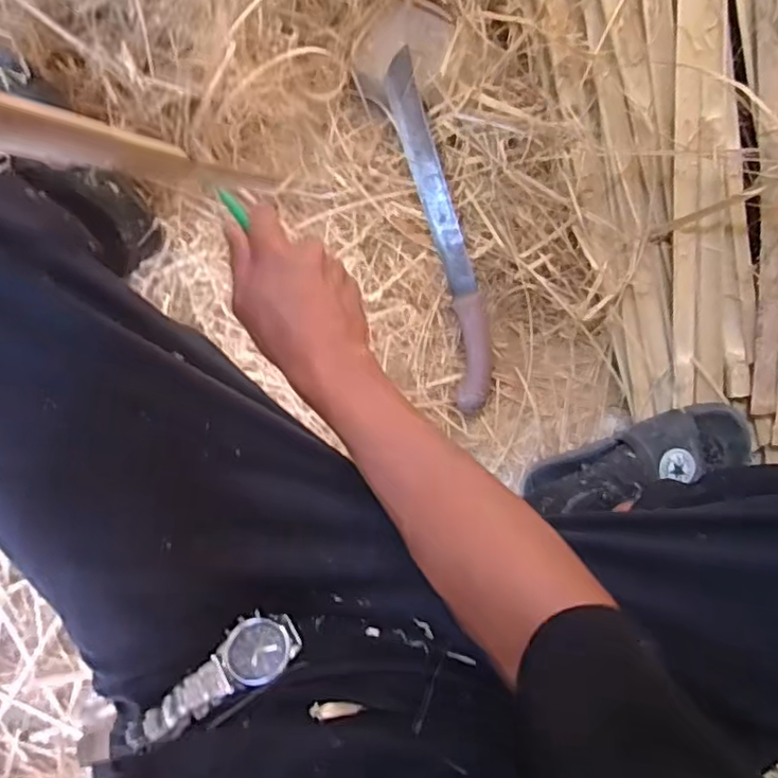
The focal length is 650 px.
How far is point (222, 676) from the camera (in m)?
0.366
